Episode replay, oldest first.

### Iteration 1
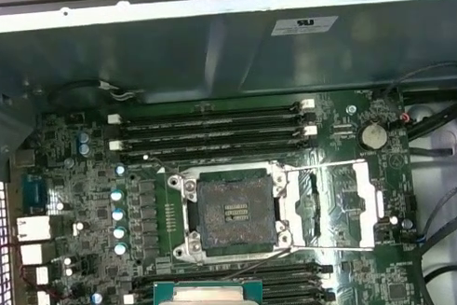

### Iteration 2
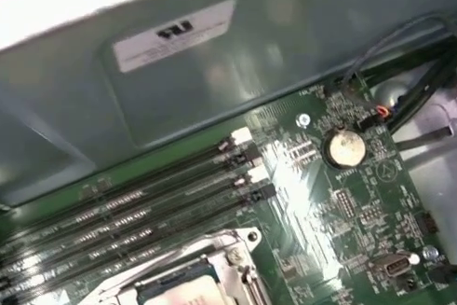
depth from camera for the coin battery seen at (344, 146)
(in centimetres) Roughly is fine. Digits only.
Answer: 20

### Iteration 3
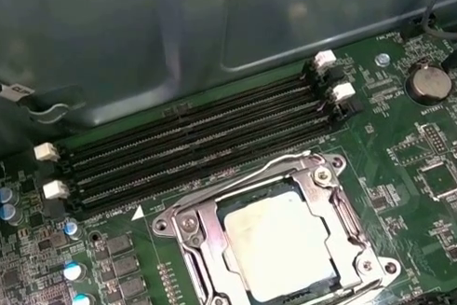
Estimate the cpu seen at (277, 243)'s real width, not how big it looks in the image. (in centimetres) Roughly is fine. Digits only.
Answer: 4
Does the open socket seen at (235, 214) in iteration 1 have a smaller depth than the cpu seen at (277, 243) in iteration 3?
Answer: No.
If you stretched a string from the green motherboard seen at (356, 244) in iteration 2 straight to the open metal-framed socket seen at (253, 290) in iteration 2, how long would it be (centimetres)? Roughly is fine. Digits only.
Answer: 6
